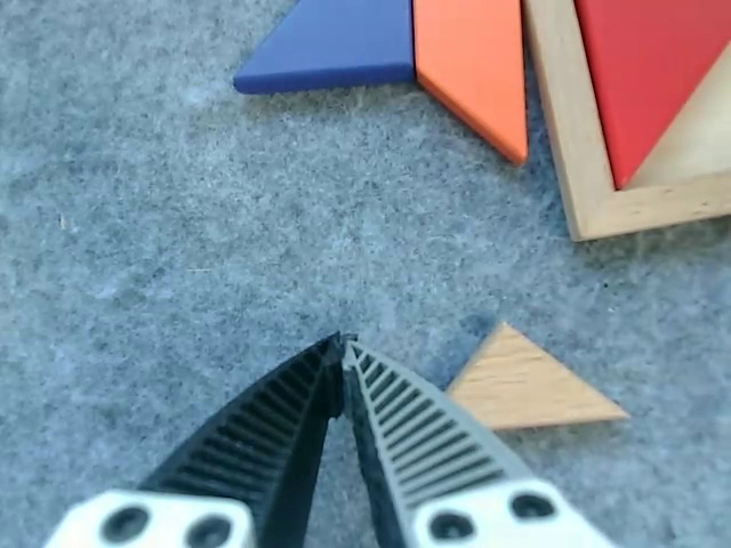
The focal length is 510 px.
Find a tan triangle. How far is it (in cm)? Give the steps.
Pixel: (511, 385)
Edge pixels: (519, 427), (564, 367)
Apparent span = √((564 - 519)² + (427 - 367)²) = 75 px
Real span ≈ 1.7 cm
Distance = focal length × real span / apparent span = 510 × 1.7 / 75 = 11.6 cm
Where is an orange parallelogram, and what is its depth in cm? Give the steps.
Pixel: (468, 40)
Edge pixels: (423, 84), (523, 79)
Apparent span = √((523 - 423)² + (84 - 79)²) = 100 px
Real span ≈ 2.3 cm
Distance = focal length × real span / apparent span = 510 × 2.3 / 100 = 11.7 cm
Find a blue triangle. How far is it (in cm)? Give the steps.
Pixel: (331, 42)
Edge pixels: (256, 49), (411, 36)
Apparent span = √((411 - 256)² + (49 - 36)²) = 156 px
Real span ≈ 3.8 cm
Distance = focal length × real span / apparent span = 510 × 3.8 / 156 = 12.4 cm
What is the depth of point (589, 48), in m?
0.116
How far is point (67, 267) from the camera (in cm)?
13.9
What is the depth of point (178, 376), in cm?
13.3
